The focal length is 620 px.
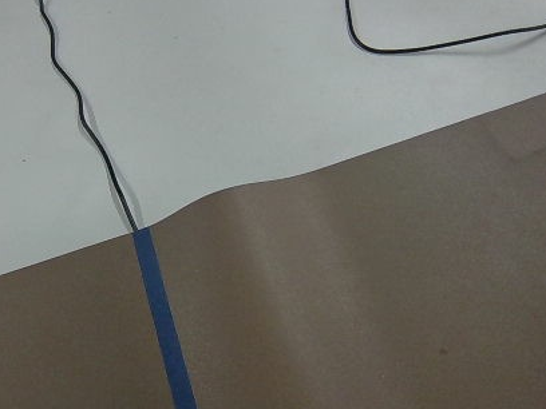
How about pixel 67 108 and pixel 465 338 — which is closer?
pixel 465 338

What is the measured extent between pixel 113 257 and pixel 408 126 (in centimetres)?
26.5

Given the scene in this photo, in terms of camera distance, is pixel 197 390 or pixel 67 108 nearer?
pixel 197 390

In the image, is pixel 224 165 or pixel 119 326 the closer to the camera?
pixel 119 326

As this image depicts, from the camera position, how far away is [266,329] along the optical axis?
304 mm

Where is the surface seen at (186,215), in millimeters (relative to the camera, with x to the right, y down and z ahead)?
(-47, 6, 339)

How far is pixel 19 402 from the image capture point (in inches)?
11.59

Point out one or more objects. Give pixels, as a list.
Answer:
- black cable [72, 86]

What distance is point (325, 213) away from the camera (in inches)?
13.18

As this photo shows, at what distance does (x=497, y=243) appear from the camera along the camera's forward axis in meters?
0.318

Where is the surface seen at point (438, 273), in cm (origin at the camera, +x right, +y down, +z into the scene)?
(8.1, 3.4, 31.2)

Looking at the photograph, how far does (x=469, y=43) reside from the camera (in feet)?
1.744

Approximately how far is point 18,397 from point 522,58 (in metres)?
0.446

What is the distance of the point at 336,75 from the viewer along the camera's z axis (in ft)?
1.726

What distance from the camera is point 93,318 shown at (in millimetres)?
314

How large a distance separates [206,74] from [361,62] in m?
0.133

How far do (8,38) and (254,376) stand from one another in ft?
1.499

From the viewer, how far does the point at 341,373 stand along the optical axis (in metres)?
0.290
